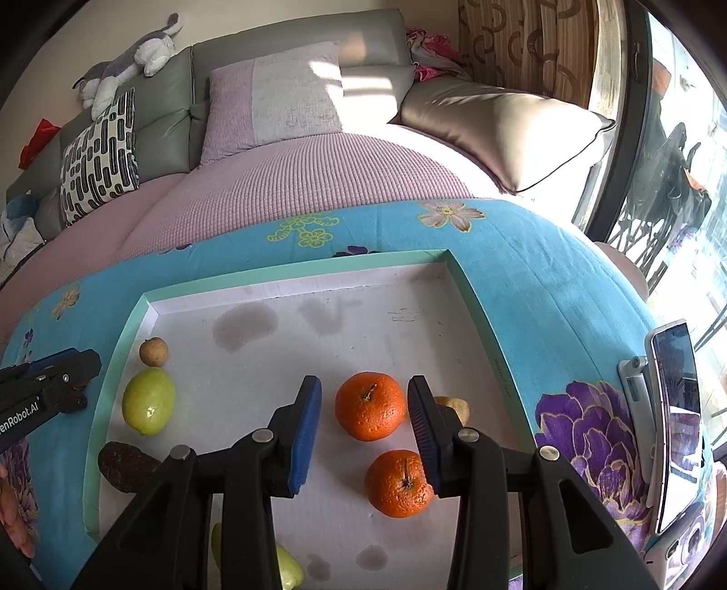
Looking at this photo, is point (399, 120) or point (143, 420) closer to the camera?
point (143, 420)

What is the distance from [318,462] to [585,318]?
24.6cm

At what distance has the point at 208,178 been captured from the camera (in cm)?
46.7

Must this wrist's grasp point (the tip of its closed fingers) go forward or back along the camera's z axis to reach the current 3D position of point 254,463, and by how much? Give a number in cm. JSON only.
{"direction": "back", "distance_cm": 6.5}

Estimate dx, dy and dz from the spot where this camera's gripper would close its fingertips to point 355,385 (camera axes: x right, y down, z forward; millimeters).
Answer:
(-5, 3, 16)

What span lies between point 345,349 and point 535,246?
0.785ft

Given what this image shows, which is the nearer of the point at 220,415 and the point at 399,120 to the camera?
the point at 220,415

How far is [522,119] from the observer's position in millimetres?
347

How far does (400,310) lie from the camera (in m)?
0.217

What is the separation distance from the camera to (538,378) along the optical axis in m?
0.165

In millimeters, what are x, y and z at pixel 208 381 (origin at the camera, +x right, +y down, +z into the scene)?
(-115, 52, 182)

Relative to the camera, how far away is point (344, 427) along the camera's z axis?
0.143 m

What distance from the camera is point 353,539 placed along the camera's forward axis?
114 millimetres

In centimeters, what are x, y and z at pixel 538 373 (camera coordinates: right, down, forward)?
(12.6, 4.4, 16.7)

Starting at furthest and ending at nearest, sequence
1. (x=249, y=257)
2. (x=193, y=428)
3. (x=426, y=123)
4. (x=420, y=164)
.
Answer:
(x=426, y=123) > (x=420, y=164) > (x=249, y=257) > (x=193, y=428)

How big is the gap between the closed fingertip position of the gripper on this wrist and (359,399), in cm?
1.3

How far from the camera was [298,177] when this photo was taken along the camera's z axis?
39.7 centimetres

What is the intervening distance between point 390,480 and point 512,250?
0.253 meters

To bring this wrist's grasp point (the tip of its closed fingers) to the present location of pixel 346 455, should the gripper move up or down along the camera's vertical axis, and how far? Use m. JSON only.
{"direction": "down", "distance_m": 0.048}

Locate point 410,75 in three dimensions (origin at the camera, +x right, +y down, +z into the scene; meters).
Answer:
(0.160, -0.787, 0.666)

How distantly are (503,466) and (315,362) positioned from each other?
0.486ft

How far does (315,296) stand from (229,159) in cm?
53.8

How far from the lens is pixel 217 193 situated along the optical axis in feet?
1.315

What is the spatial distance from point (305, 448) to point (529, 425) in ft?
0.387

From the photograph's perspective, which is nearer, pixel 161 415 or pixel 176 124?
pixel 161 415

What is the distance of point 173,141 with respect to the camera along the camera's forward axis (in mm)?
641

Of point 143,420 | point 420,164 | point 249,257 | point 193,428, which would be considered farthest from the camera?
point 420,164
